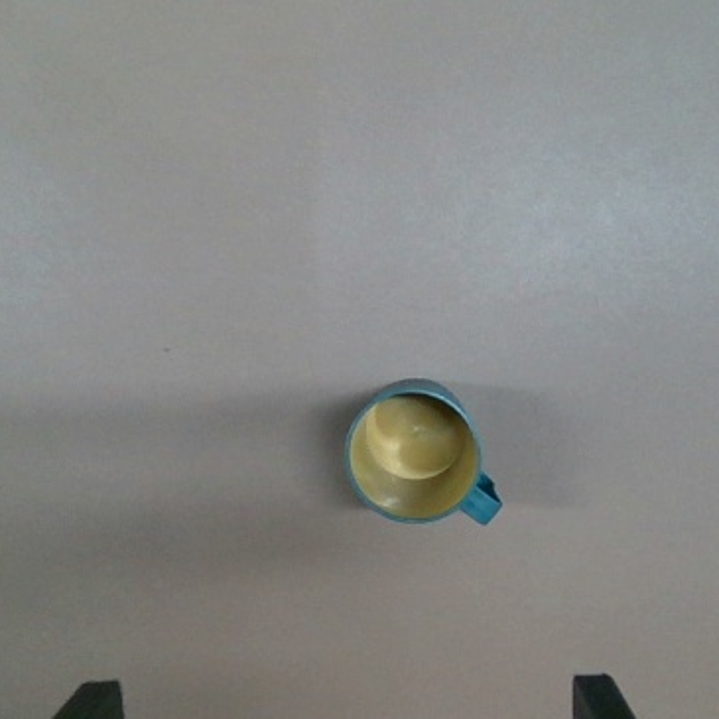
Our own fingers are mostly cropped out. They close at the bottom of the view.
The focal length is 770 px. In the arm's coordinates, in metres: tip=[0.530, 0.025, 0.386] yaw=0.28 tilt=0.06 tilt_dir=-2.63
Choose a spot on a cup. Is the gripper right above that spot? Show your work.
Cup: at (412, 446)
Going straight down, the gripper lands at: (415, 423)
Offset right in the picture ≈ -0.003 m
Offset up in the picture ≈ -0.017 m
Picture right, in the arm's axes = (cos(yaw), sin(yaw)) = (cos(0.28), sin(0.28)) = (0.961, 0.276)
Picture up, in the arm's axes = (-sin(yaw), cos(yaw)) = (-0.276, 0.961)
Move = offset right · picture right + offset up · picture up = -0.003 · (0.961, 0.276) + (-0.017) · (-0.276, 0.961) = (0.002, -0.017) m
Goal = tip + move = (0.530, 0.025) + (0.002, -0.017) = (0.532, 0.008) m
Length of the move = √(0.002² + (-0.017)²) = 0.017 m
Lined up (within 0.02 m)? 0.017 < 0.02, so yes
